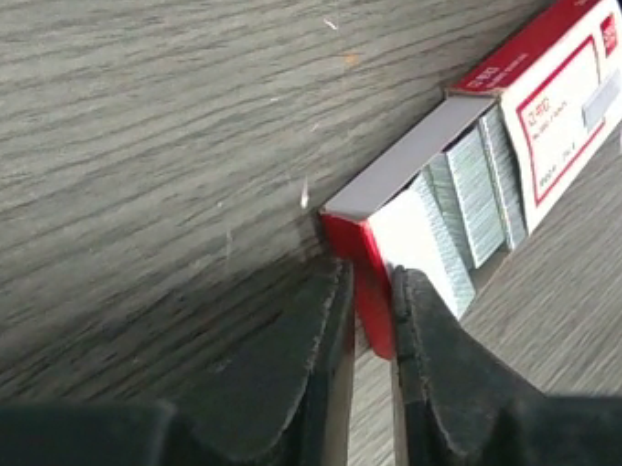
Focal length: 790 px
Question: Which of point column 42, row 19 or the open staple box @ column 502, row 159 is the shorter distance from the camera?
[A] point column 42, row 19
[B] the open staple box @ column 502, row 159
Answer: [A] point column 42, row 19

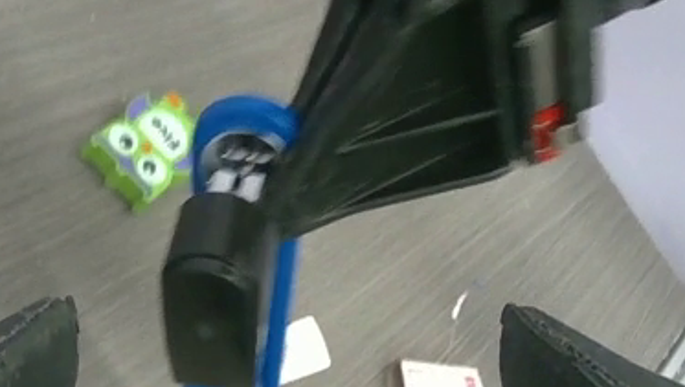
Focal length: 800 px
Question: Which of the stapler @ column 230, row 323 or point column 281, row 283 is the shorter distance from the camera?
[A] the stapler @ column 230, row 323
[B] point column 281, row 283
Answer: [A] the stapler @ column 230, row 323

